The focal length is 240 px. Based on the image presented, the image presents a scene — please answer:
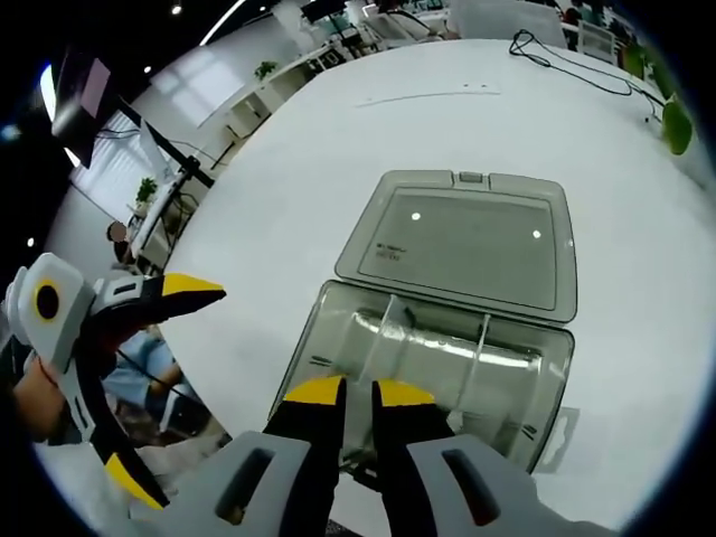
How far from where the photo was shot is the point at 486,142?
21.3 cm

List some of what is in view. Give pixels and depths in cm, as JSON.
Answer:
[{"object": "smoky box", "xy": [468, 241], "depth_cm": 15.4}]

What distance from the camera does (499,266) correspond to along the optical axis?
5.31 inches

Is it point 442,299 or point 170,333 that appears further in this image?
point 170,333

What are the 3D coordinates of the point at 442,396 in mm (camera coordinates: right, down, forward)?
(56, 81, 136)

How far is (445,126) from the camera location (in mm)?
253

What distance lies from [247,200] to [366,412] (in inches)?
15.64

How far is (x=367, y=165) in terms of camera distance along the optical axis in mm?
278

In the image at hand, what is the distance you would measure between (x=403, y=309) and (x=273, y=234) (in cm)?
22.2

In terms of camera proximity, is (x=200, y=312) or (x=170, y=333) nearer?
(x=200, y=312)

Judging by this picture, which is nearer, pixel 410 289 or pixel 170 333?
pixel 410 289

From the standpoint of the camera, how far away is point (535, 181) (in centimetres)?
13.7

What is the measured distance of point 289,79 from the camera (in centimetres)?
266.4

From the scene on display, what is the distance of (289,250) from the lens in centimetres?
26.8

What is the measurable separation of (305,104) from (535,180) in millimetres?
674

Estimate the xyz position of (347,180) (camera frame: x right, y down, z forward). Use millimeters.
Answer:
(-14, -117, 280)

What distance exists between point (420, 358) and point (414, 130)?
0.284 metres

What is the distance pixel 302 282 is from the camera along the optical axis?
0.773 feet
